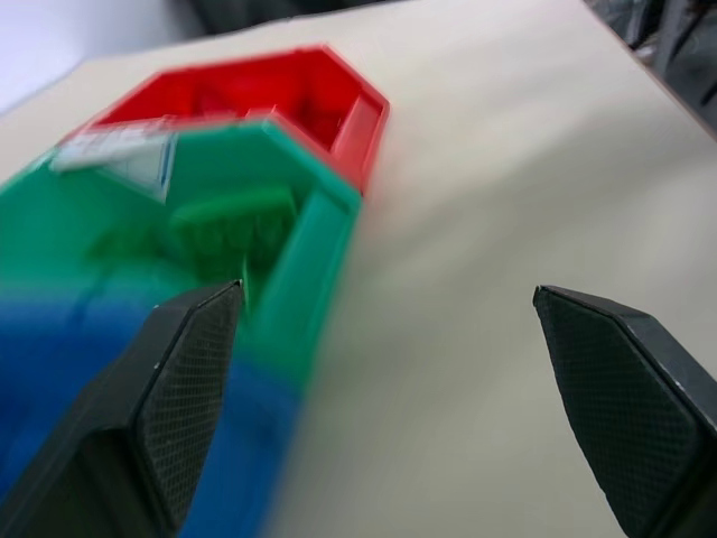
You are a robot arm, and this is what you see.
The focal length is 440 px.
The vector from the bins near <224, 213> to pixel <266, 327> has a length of 3 inches.
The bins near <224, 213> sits 9 inches from the camera.
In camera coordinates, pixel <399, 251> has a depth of 10 inches.
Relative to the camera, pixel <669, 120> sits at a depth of 12 inches.
